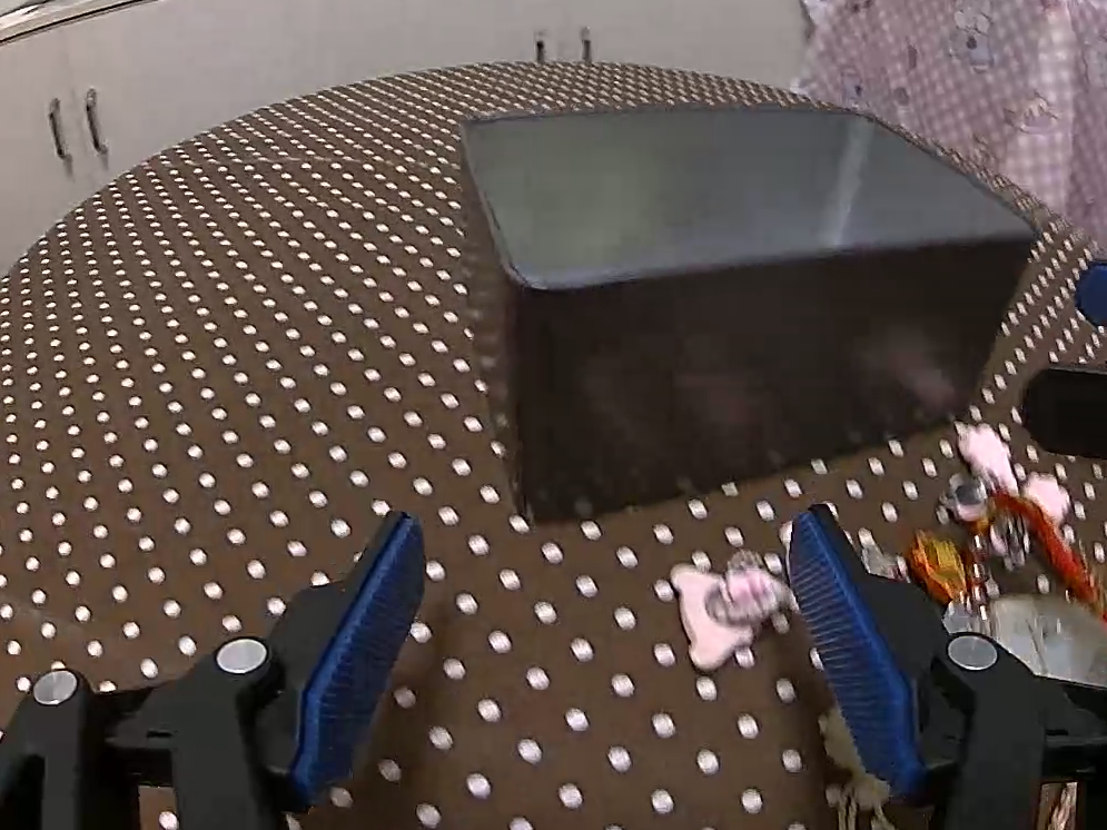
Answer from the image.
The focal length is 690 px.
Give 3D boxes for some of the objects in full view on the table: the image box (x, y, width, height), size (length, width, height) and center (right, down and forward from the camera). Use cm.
1. pink hair tie: [672, 553, 122, 118], [2.6, 2.1, 1.8], [3.7, 4.1, 13.4] cm

